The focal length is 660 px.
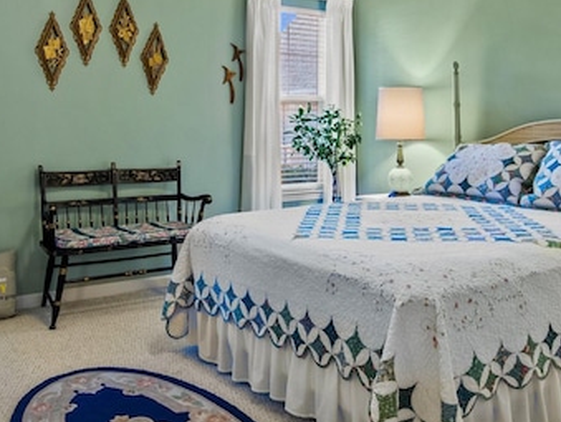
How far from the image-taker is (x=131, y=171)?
15.4 feet

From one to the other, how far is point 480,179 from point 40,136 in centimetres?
281

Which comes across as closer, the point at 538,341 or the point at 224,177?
the point at 538,341

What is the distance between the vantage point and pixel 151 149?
481cm

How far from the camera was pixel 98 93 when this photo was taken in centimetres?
458

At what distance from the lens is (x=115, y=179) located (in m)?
4.61

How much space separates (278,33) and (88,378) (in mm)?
3008

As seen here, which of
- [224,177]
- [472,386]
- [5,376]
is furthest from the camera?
[224,177]

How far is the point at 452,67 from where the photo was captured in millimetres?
4639

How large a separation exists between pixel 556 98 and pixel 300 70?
2237 mm

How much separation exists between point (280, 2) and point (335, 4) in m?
0.52

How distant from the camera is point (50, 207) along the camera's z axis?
4054 millimetres

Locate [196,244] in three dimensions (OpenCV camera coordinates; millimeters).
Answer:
(-402, 153, 3291)

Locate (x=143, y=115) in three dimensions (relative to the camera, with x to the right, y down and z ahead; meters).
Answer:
(-0.97, -0.69, 4.75)

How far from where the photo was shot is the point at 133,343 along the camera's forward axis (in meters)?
3.70

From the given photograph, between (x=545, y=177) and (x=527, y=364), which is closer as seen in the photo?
(x=527, y=364)

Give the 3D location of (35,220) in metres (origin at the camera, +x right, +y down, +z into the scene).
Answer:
(-1.56, 0.05, 4.45)

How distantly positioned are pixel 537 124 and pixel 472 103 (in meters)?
0.66

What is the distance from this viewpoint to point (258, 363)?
9.52 feet

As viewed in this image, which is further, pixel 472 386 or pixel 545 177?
pixel 545 177

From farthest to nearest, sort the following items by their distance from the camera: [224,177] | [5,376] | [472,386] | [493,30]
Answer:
1. [224,177]
2. [493,30]
3. [5,376]
4. [472,386]

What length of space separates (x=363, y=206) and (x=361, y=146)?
208 centimetres

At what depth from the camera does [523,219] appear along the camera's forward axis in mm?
3067
